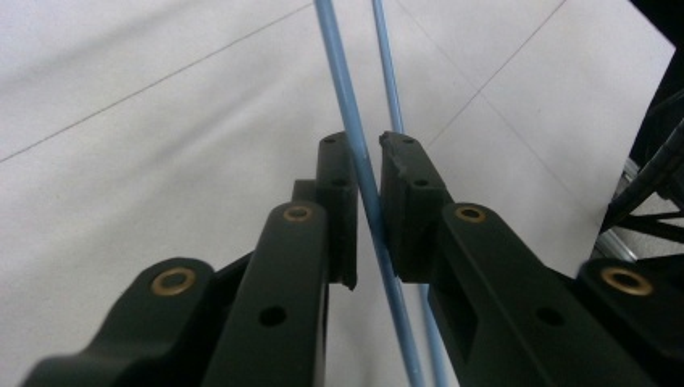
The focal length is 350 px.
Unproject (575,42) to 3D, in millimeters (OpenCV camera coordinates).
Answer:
(178, -115, 265)

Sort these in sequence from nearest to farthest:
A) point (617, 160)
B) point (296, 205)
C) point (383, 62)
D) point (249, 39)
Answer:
point (296, 205), point (249, 39), point (383, 62), point (617, 160)

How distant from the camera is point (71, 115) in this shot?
11.7 cm

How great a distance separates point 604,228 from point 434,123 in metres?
0.13

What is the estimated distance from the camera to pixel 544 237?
18.5 centimetres

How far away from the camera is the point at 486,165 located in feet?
0.61

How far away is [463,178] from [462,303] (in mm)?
111

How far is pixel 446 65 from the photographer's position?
200 mm

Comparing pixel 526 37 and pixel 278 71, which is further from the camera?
pixel 526 37

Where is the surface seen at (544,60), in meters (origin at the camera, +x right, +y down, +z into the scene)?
(0.140, -0.093, 0.241)

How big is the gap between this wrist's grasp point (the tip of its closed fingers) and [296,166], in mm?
43

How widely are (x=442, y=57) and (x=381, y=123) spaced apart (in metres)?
0.07

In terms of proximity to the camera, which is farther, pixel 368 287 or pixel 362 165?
pixel 368 287

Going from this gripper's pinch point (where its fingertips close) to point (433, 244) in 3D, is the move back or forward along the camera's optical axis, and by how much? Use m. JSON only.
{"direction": "back", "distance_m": 0.019}

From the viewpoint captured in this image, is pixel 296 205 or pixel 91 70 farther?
pixel 91 70

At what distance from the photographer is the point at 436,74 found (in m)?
0.19

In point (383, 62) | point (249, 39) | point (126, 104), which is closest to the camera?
point (126, 104)

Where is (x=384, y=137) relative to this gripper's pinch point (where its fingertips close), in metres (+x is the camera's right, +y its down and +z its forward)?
(0.009, -0.014, 0.009)

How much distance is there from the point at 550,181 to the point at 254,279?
19.8 centimetres

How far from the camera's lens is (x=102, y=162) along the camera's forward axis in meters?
0.12

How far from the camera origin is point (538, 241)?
0.600ft

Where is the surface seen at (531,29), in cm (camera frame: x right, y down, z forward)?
(13.5, -11.7, 24.7)

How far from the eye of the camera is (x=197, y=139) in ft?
0.43

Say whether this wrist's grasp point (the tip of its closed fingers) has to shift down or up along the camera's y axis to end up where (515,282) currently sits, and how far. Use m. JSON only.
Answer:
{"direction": "down", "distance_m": 0.020}

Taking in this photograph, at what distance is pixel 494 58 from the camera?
22.0 cm

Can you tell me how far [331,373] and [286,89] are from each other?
115 mm

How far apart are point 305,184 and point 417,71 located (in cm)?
12.1
